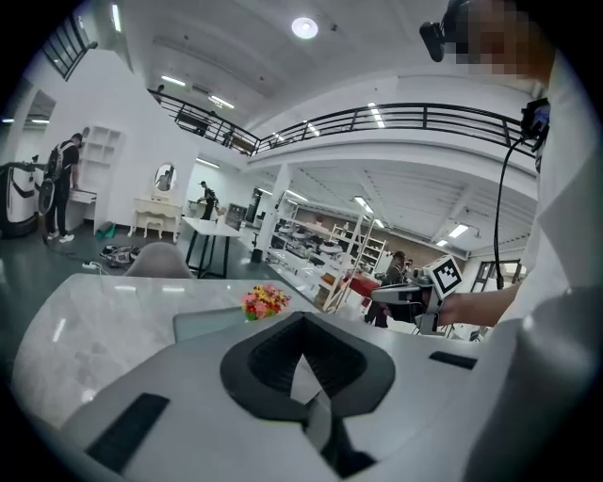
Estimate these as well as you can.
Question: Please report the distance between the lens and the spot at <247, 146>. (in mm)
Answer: The distance between the lens and the spot at <247, 146> is 4644 mm.

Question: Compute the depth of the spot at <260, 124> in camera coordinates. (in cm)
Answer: Along the camera's viewing axis, the spot at <260, 124> is 539.3 cm out.

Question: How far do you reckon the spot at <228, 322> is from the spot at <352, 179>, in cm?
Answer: The real-world distance between the spot at <228, 322> and the spot at <352, 179> is approximately 388.5 cm.

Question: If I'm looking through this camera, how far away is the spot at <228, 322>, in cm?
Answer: The spot at <228, 322> is at a depth of 45.6 cm.

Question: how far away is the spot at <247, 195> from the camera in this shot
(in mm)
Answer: The spot at <247, 195> has a depth from the camera of 5960 mm.

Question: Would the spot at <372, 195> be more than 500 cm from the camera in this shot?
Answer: nope

